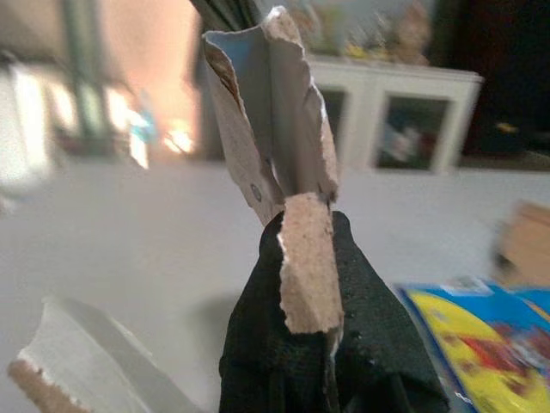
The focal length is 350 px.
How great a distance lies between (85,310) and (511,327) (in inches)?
10.78

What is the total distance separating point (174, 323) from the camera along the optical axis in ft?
0.773

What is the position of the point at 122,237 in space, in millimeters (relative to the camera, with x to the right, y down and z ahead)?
(-148, 33, 336)

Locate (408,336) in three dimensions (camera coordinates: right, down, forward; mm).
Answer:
(24, 24, 62)

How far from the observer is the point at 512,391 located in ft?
0.553

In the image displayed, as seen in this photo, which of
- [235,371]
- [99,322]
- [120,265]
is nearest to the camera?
[235,371]

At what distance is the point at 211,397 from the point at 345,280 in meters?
0.160

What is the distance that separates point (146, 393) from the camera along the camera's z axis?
0.183m

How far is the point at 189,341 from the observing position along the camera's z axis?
223 mm

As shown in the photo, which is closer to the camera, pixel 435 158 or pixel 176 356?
pixel 176 356

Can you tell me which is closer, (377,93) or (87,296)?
(87,296)

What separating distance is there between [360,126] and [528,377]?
956 mm

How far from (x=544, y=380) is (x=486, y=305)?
0.168 feet

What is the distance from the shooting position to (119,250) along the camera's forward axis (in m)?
0.314

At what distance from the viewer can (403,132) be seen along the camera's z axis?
110.4 cm

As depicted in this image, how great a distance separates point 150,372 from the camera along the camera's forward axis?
19.6 cm

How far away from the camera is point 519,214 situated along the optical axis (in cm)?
42.7

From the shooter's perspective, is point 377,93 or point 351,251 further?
point 377,93

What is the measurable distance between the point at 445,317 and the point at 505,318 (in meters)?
0.037

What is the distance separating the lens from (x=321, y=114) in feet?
0.272

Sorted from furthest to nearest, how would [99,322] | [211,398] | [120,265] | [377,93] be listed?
1. [377,93]
2. [120,265]
3. [99,322]
4. [211,398]

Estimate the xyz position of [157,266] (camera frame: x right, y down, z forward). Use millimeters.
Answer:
(-100, 54, 297)

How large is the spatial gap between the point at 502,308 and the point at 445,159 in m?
1.029
